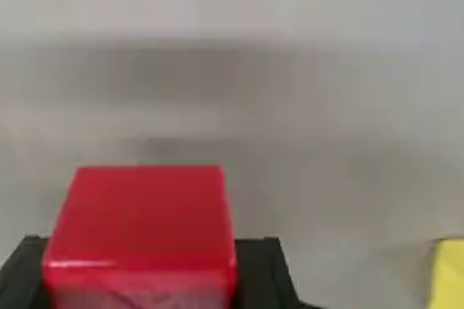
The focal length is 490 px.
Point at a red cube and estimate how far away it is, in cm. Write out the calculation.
Position in the image: (140, 280)
Opposite edges: (46, 278), (235, 278)
Size in the image = 235 − 46 = 189 px
True size ≈ 4.5 cm
Distance = focal length × true size / size in the image = 490 × 4.5 / 189 = 11.7 cm
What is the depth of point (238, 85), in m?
0.240
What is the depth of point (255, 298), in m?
0.111
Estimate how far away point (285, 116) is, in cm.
24.5
